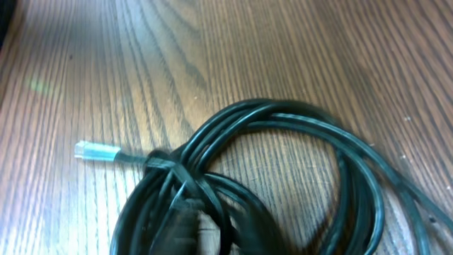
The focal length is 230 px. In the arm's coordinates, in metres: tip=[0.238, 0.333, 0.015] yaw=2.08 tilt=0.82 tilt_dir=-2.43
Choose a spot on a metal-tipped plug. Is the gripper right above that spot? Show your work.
Metal-tipped plug: at (90, 151)
Where the gripper would land: (234, 211)
Error right in the image ≈ -0.102 m
Error up in the image ≈ 0.039 m
Image right, in the arm's axes = (cos(yaw), sin(yaw)) = (cos(2.08), sin(2.08)) = (-0.487, 0.873)
Image up, in the arm's axes = (-sin(yaw), cos(yaw)) = (-0.873, -0.487)
Move = error right · image right + error up · image up = -0.102 · (-0.487, 0.873) + 0.039 · (-0.873, -0.487) = (0.016, -0.108) m
Goal = tip + move = (0.238, 0.333) + (0.016, -0.108) = (0.254, 0.225) m
Distance to move = √(0.016² + (-0.108)²) = 0.109 m
Lined up (within 0.02 m)? 0.109 ≥ 0.02, so no
